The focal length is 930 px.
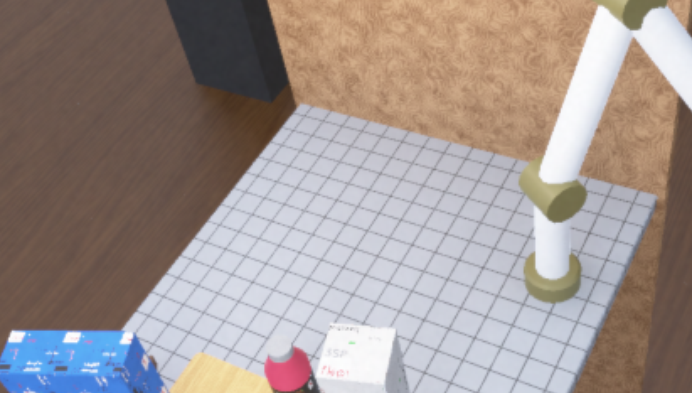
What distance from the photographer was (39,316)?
2216mm

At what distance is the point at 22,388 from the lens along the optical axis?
1047 mm

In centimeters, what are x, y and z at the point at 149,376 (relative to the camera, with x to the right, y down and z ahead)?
(-22.9, 20.9, 107.2)

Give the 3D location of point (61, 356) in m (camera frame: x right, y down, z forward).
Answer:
(-0.317, 0.178, 1.028)

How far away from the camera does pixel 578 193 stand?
3.505ft

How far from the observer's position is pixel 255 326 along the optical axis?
1254 millimetres

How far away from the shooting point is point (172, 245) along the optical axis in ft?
7.550

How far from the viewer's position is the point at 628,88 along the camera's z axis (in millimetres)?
1186

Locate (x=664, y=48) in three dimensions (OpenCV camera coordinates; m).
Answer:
(0.319, -0.148, 0.943)

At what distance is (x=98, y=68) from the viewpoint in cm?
285.7

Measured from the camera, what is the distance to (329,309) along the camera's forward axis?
1253 millimetres

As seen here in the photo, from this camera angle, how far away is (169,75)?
277.4 centimetres
